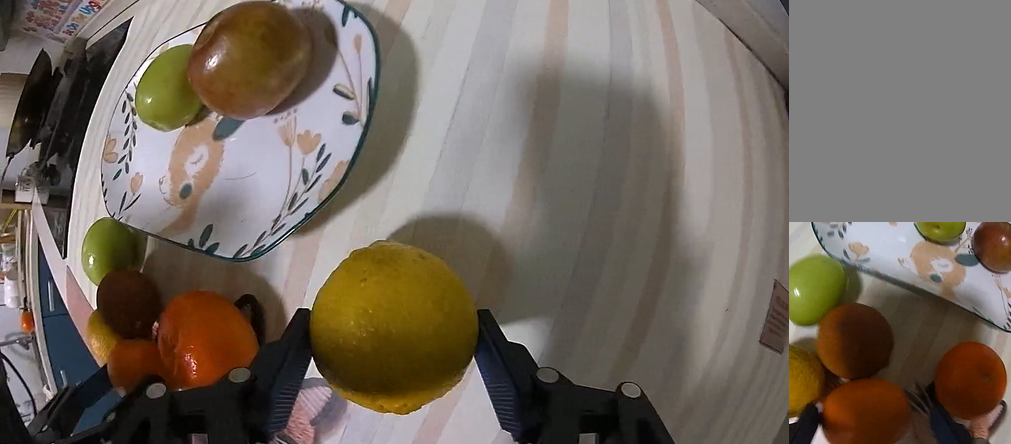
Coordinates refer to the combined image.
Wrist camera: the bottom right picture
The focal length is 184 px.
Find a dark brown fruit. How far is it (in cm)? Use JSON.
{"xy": [854, 340], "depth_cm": 11.1}
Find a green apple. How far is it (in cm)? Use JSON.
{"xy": [810, 289], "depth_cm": 11.3}
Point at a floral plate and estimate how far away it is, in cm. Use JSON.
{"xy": [878, 234], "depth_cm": 16.4}
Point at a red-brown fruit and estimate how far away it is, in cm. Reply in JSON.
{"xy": [999, 244], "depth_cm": 12.3}
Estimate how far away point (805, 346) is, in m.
0.157
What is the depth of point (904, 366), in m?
0.160
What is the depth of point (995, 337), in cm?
16.9
